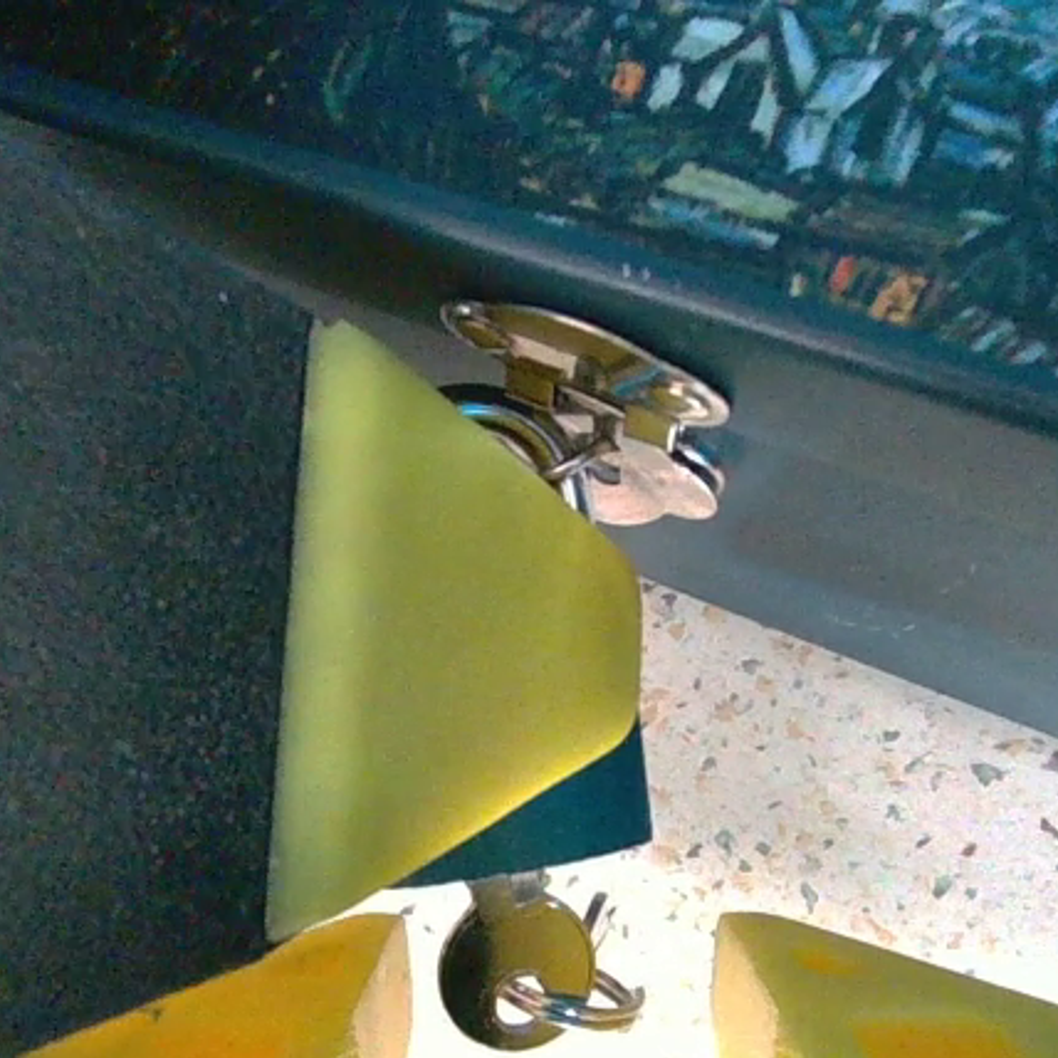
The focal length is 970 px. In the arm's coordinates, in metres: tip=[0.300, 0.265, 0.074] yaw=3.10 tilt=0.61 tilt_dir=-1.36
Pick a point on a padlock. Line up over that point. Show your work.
Padlock: pixel (564, 826)
Going straight down, the gripper lands at: (559, 962)
Offset right in the picture ≈ 0.002 m
Offset up in the picture ≈ 0.014 m
Picture right, in the arm's axes = (cos(yaw), sin(yaw)) = (cos(3.10), sin(3.10)) = (-0.999, 0.042)
Picture up, in the arm's axes = (-sin(yaw), cos(yaw)) = (-0.042, -0.999)
Move = offset right * picture right + offset up * picture up = 0.002 * (-0.999, 0.042) + 0.014 * (-0.042, -0.999) = (-0.003, -0.014) m
Target = tip + move = (0.300, 0.265) + (-0.003, -0.014) = (0.297, 0.251) m
Distance to move = sqrt((-0.003)^2 + (-0.014)^2) = 0.014 m
Lined up before the move (within 0.02 m)? 0.014 < 0.02, so yes
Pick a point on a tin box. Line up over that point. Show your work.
Tin box: pixel (938, 498)
Going straight down, the gripper lands at: (559, 962)
Offset right in the picture ≈ 0.033 m
Offset up in the picture ≈ 0.040 m
Picture right, in the arm's axes = (cos(yaw), sin(yaw)) = (cos(3.10), sin(3.10)) = (-0.999, 0.042)
Picture up, in the arm's axes = (-sin(yaw), cos(yaw)) = (-0.042, -0.999)
Move = offset right * picture right + offset up * picture up = 0.033 * (-0.999, 0.042) + 0.040 * (-0.042, -0.999) = (-0.035, -0.039) m
Target = tip + move = (0.300, 0.265) + (-0.035, -0.039) = (0.265, 0.226) m
Distance to move = sqrt((-0.035)^2 + (-0.039)^2) = 0.052 m
Lined up before the move (within 0.02 m)? 0.052 >= 0.02, so no
